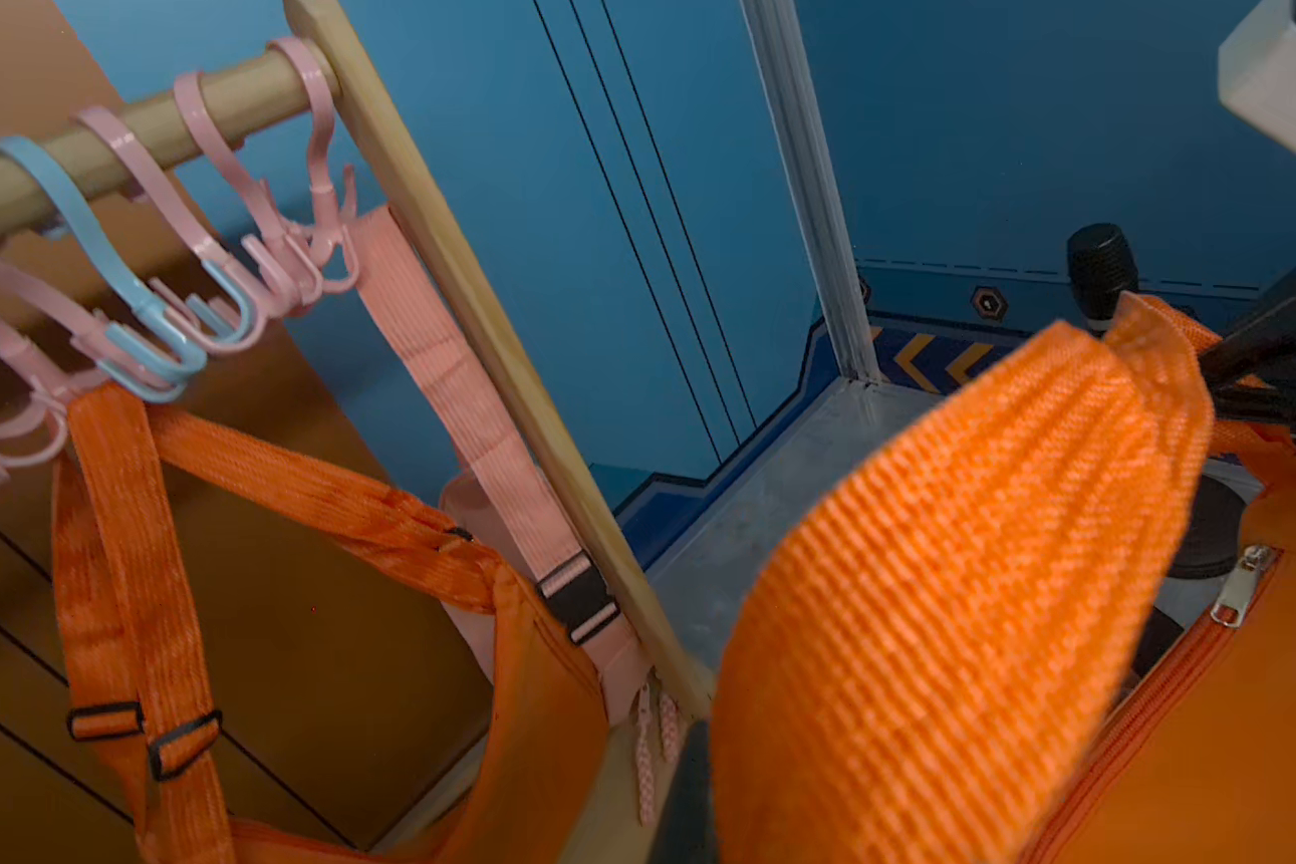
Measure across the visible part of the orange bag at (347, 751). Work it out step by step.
Physical span ~ 35.7 cm
Endpoints: (64, 651), (571, 831)
Span in pixels = sqrt((571 - 64)**2 + (831 - 651)**2) = 538 px
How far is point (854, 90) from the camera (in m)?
0.788
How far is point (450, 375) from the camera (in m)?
0.418
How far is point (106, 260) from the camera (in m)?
0.295
